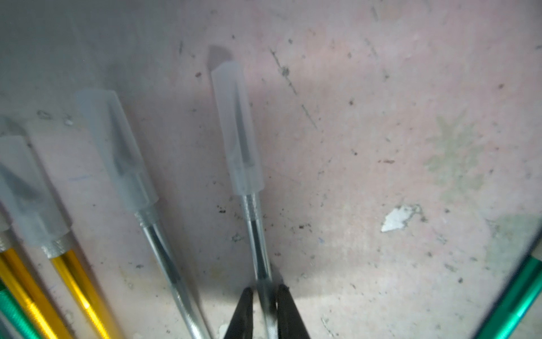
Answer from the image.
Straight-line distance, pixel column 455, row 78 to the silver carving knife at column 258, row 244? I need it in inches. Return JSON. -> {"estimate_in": 3.7}
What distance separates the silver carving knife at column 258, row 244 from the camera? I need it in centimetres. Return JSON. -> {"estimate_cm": 8.4}
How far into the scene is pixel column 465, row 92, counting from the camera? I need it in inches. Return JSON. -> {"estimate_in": 2.7}
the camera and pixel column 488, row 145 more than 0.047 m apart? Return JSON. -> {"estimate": true}
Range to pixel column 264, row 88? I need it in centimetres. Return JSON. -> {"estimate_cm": 6.8}
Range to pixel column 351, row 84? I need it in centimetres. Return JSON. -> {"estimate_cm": 6.8}
